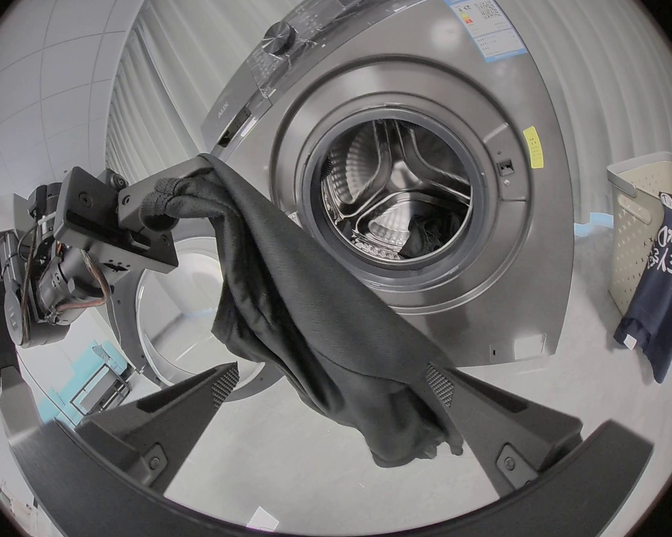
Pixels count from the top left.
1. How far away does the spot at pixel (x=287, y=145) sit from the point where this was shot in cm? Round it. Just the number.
32
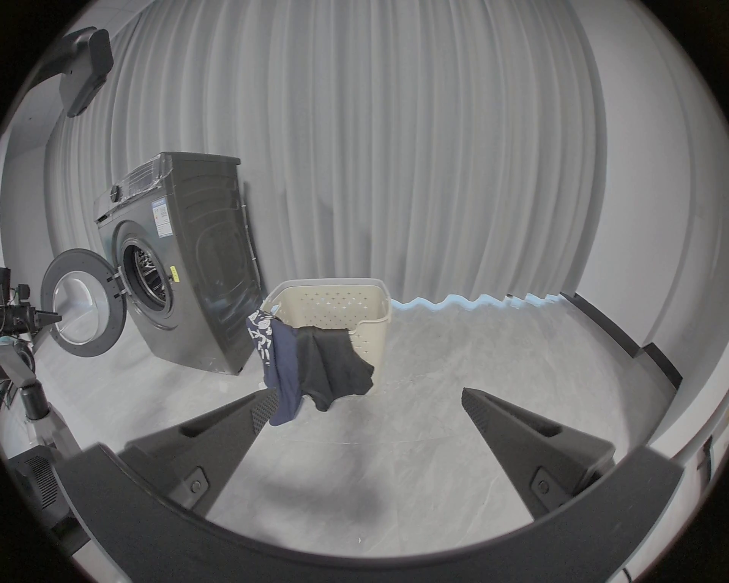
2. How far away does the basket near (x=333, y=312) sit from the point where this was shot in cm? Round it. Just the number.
76
